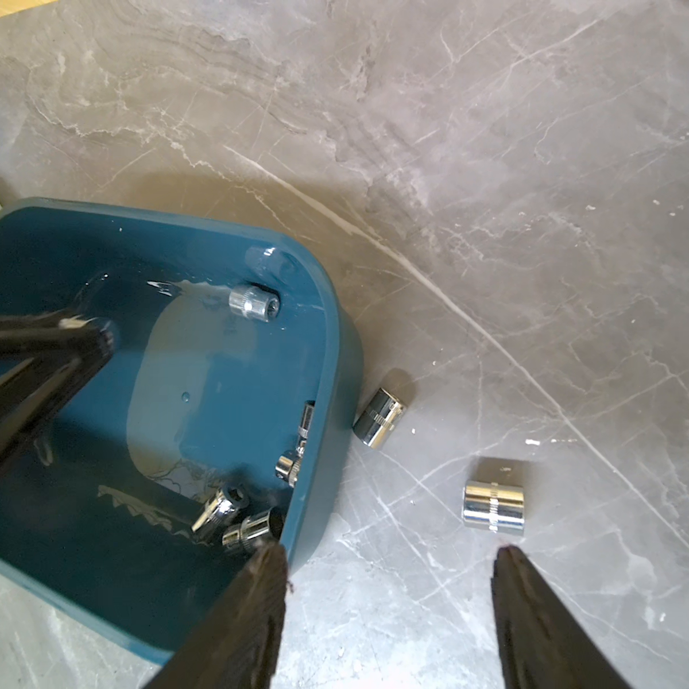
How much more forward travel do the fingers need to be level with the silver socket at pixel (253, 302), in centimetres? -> 14.5 cm.
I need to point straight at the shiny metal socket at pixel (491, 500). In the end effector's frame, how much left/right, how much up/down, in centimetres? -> Right by 4.9 cm, down by 4.6 cm.
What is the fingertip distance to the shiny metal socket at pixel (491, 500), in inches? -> 3.6 in.
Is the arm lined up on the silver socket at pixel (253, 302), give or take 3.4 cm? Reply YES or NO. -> NO.
